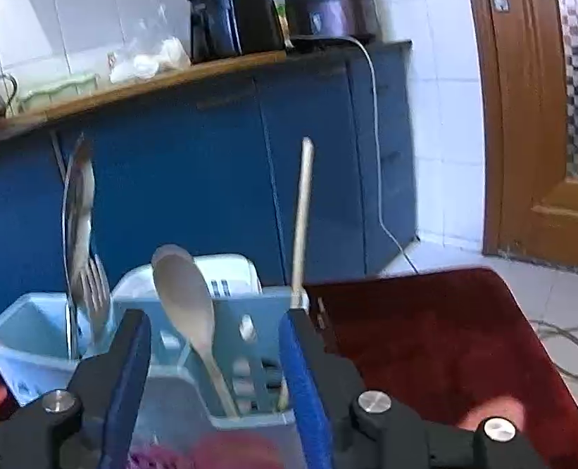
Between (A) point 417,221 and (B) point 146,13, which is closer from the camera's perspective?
(B) point 146,13

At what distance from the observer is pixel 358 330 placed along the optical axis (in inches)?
16.03

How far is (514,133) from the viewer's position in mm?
1288

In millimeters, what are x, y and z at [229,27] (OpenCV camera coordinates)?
(-144, -556, 1060)

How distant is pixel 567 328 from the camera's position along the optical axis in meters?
1.078

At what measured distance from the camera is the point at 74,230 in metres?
0.244

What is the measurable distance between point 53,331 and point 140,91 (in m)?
0.536

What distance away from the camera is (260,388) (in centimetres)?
26.0

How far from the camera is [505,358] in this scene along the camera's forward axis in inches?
13.13

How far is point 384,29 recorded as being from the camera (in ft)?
4.697

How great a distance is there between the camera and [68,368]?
7.30 inches

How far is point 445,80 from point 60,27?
49.33 inches

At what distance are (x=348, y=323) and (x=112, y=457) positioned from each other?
36.6cm

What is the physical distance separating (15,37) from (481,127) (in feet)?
4.858

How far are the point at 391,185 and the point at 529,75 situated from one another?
0.620 metres

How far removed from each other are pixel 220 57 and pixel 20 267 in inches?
30.86

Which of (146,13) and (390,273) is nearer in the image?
(146,13)

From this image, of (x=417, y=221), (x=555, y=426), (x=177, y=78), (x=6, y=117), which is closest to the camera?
(x=555, y=426)

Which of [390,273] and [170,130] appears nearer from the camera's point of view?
[170,130]

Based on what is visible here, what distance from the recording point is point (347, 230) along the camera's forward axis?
1.297 metres

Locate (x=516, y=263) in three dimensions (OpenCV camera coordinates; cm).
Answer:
(85.1, 11.4, 144.5)

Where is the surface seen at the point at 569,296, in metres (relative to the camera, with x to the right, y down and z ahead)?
(0.943, 0.212, 1.208)

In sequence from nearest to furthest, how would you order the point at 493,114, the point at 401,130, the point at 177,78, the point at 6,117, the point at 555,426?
the point at 555,426 < the point at 177,78 < the point at 6,117 < the point at 493,114 < the point at 401,130
